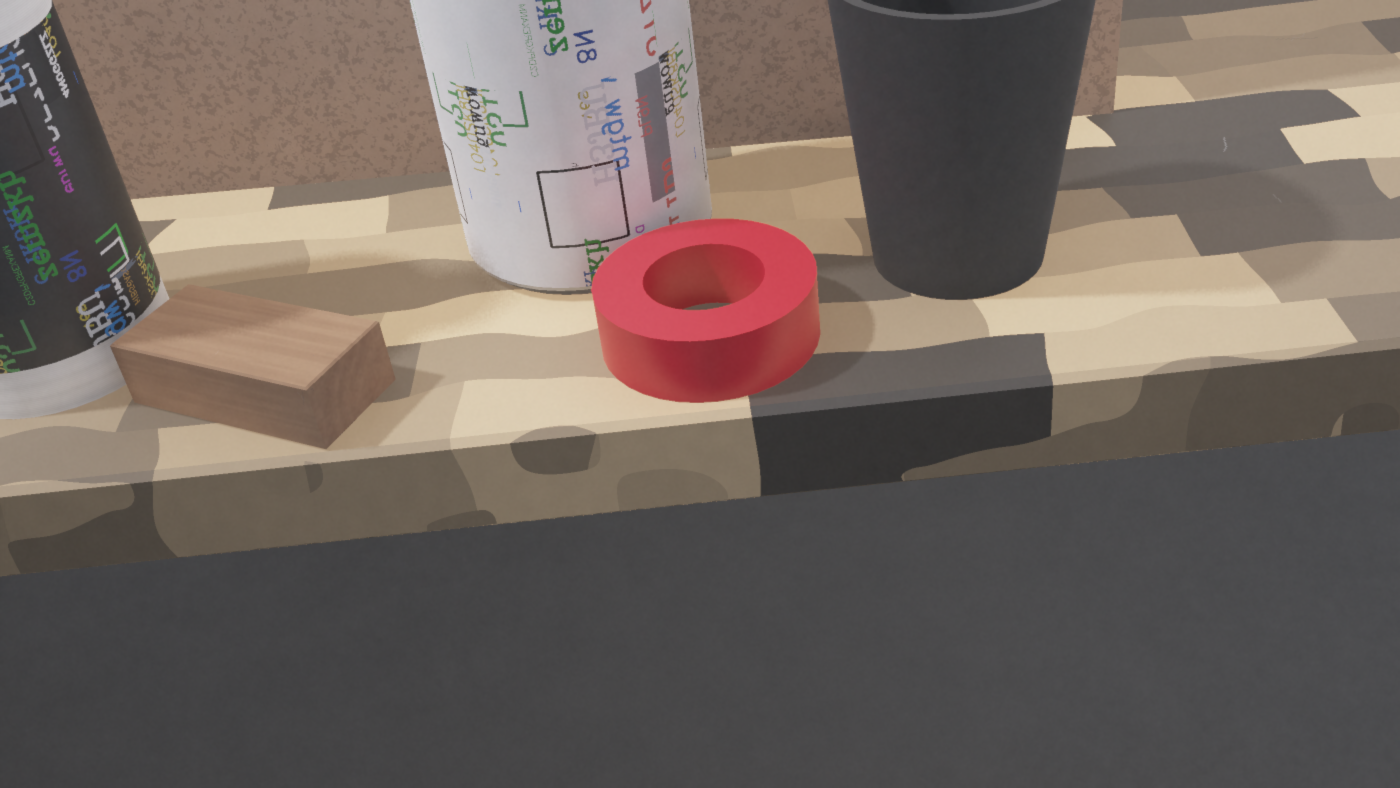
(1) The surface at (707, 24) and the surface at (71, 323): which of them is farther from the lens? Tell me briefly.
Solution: The surface at (707, 24).
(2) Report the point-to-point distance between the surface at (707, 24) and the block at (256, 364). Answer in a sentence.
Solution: The distance is about 178 mm.
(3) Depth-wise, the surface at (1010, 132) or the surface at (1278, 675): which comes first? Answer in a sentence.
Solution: The nearer one is the surface at (1010, 132).
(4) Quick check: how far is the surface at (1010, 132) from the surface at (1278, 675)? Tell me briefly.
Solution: Close to 852 mm.
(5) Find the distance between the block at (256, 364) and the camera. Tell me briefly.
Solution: Depth: 350 mm.
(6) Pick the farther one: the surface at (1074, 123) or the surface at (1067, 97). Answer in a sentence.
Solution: That's the surface at (1074, 123).
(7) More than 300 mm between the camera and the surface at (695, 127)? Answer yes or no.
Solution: yes
